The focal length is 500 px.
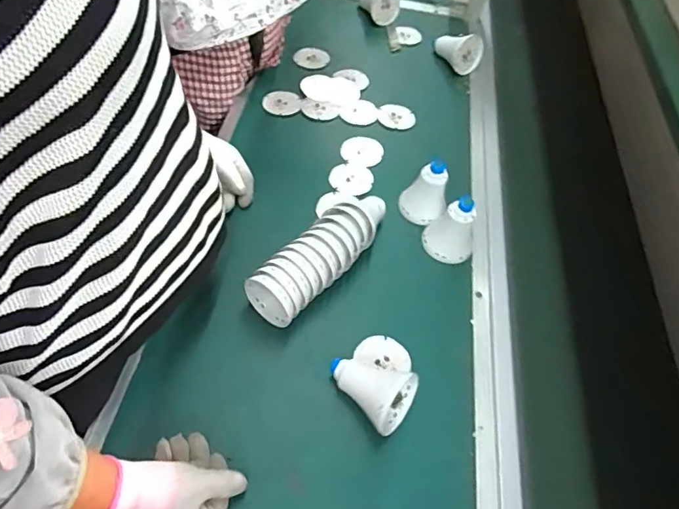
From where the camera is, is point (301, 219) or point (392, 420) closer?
point (392, 420)

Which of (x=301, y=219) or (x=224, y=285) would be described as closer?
(x=224, y=285)

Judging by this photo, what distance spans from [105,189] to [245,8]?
350 millimetres

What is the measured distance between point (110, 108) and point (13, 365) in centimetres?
21.5

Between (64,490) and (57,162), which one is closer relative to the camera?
(57,162)

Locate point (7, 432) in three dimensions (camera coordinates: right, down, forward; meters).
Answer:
(-0.201, 0.107, 0.292)

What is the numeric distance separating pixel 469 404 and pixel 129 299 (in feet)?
1.187

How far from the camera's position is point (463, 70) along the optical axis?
884mm

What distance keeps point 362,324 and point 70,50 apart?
41.9 cm

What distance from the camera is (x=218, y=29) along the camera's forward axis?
0.572m

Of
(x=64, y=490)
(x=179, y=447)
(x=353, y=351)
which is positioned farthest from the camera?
(x=353, y=351)

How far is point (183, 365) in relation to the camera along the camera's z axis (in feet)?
1.765

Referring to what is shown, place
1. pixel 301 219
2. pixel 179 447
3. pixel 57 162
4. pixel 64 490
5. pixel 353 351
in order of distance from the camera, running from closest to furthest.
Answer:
pixel 57 162 < pixel 64 490 < pixel 179 447 < pixel 353 351 < pixel 301 219

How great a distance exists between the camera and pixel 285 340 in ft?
1.867

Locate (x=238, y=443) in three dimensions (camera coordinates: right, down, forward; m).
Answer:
(-0.102, 0.190, 0.499)

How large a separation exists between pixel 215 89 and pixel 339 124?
0.200m

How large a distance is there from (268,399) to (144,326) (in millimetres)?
157

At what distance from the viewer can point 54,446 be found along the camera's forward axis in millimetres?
310

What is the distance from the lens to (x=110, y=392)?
0.480 metres

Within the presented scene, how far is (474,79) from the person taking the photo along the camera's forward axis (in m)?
0.887

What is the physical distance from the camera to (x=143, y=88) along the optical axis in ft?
1.036

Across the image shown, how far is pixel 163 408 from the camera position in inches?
20.04

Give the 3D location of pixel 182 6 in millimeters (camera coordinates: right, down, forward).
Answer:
(-174, -274, 535)
